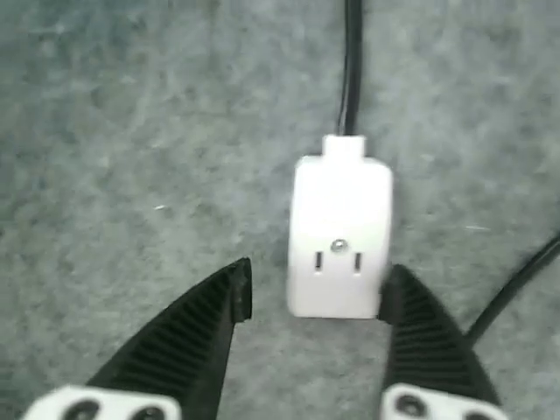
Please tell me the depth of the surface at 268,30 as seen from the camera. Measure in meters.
0.126 meters
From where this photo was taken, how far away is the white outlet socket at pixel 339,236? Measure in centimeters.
14.0 centimeters
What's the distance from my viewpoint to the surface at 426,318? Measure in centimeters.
10.4 centimeters
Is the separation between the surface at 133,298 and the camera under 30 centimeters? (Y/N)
Y
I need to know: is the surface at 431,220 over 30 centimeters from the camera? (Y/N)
N
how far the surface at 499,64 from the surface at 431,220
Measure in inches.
2.3 inches
